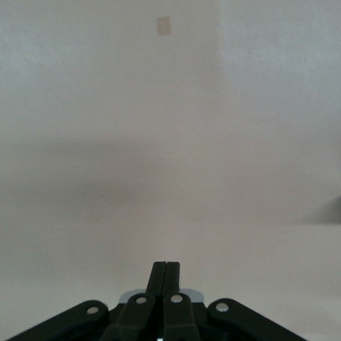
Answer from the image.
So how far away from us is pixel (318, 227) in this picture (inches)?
22.7 inches
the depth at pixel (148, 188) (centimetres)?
58.6 centimetres
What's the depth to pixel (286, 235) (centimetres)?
58.8 centimetres
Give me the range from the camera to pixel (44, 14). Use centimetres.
51.0 centimetres
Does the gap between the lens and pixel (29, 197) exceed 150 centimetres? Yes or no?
no
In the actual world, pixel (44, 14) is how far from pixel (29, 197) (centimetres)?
36.7 centimetres
